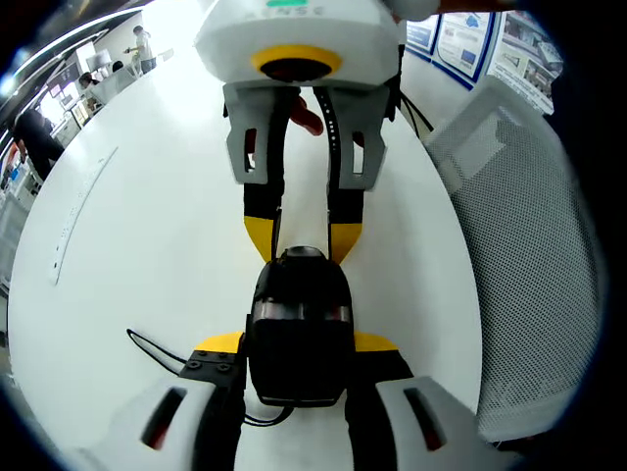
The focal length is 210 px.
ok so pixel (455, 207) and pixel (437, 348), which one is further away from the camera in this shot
Pixel (455, 207).

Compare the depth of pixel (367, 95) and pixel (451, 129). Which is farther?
Pixel (451, 129).

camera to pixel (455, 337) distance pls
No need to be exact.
14 centimeters.

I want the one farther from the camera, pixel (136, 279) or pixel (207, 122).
Pixel (207, 122).

